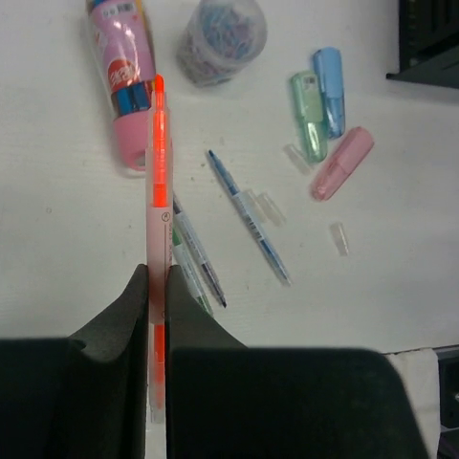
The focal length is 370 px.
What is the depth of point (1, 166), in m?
0.284
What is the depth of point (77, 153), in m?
0.300
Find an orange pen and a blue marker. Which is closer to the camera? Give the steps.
Orange pen: pixel (160, 147), depth ≈ 13.1 cm
Blue marker: pixel (328, 57), depth ≈ 34.9 cm
Compare the depths: 13.1 < 34.9
Closer to the camera: orange pen
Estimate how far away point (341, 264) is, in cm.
36.8
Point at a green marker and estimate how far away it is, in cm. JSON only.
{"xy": [179, 251], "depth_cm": 31.9}
